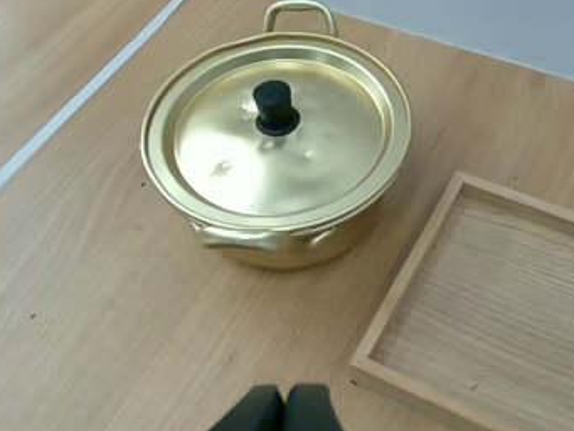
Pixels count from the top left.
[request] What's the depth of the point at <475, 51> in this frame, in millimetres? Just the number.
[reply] 546
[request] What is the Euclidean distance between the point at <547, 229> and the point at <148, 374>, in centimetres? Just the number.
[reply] 27.3
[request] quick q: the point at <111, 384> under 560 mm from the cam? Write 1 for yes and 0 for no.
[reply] 1
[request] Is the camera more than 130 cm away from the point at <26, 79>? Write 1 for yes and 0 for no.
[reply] 0
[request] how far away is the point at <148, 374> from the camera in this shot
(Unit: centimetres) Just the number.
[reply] 40.9
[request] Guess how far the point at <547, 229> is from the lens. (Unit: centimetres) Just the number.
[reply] 42.0
